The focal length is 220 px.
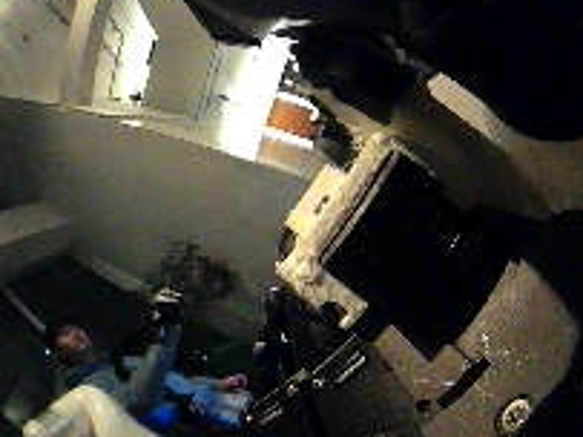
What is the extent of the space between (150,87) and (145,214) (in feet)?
8.538

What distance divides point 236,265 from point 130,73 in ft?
13.869

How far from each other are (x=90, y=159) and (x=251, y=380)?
98.99 inches

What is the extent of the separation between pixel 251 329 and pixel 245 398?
5.535 ft

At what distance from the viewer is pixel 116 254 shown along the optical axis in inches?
81.71

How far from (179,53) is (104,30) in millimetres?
1506

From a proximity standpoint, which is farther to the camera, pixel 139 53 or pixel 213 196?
pixel 139 53

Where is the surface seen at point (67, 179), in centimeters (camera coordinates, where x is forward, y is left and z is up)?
(169.8, 263.4, 43.6)

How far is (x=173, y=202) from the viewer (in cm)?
184.2

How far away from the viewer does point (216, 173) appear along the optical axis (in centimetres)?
175.8

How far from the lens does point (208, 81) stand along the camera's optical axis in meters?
2.949

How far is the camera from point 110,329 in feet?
5.151

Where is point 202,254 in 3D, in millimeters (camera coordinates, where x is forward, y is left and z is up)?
(2040, 877, -371)

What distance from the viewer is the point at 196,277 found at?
1.945 metres

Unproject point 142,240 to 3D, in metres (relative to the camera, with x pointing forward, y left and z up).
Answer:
(1.995, 1.593, -0.257)

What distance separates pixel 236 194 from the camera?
182.5 centimetres

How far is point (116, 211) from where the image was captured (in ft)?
6.129

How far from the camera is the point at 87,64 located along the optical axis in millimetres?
1355

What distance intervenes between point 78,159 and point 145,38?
115.82 inches

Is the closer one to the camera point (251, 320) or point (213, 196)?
point (213, 196)
